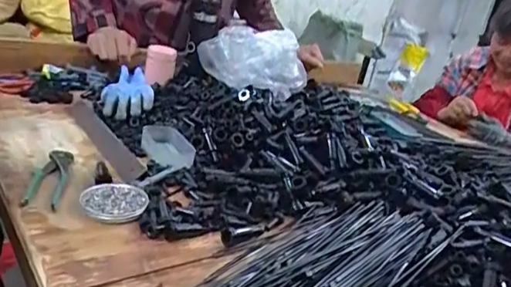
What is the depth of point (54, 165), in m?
0.739
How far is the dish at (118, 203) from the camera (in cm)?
72.3
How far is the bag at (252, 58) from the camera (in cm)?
121.4
